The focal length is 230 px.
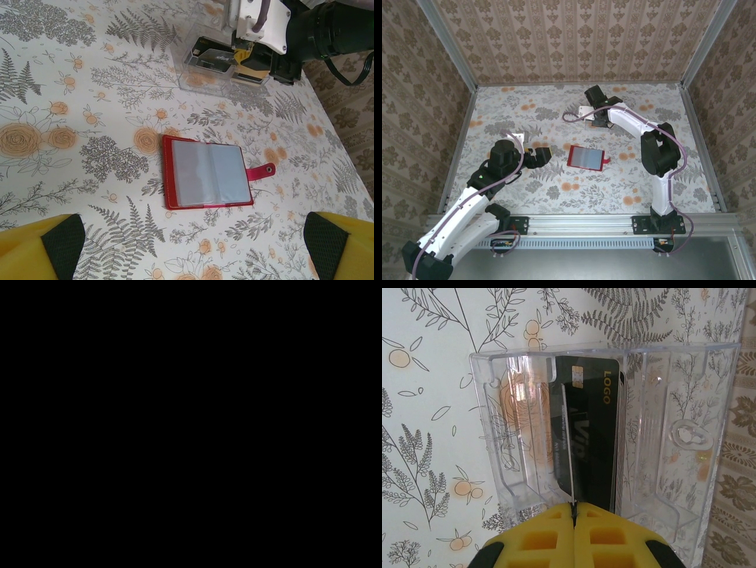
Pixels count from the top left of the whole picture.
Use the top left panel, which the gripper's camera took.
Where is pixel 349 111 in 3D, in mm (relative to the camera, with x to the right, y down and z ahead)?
(495, -91, 696)

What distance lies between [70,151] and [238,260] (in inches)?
10.40

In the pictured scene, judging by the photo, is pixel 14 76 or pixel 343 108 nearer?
pixel 14 76

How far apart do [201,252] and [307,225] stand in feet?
0.76

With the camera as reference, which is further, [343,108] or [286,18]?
[343,108]

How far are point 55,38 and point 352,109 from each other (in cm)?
78.3

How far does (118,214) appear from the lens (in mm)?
259

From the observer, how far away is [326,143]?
23.63 inches

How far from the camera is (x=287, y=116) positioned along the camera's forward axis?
21.82 inches

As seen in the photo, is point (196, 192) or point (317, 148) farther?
point (317, 148)

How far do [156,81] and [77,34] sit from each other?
0.13 meters

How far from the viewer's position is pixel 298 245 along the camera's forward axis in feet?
1.27

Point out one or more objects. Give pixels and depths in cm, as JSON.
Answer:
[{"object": "floral tabletop", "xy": [87, 70], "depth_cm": 31.7}]

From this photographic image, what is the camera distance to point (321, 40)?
246 millimetres

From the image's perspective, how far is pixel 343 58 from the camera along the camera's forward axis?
2.293 feet

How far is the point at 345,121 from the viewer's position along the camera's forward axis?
706 mm

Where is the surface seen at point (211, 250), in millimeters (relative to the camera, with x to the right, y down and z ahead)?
(30, 146, 301)

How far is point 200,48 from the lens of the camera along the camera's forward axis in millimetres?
376
